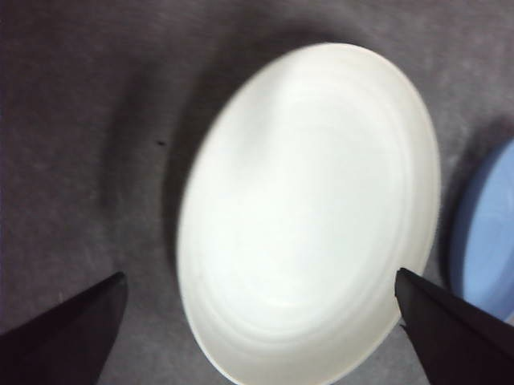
Tell me the along-axis distance from the gripper's tips to the white plate at (309, 212). Use a full sentence. -> The remaining forward travel before the fingers are even with the white plate at (309, 212) is 11.0 cm.
In the left-right direction, how far is the white plate at (309, 212) from the fingers? Use a full sentence. -> Measured sideways from the fingers, the position of the white plate at (309, 212) is 2.9 cm right.
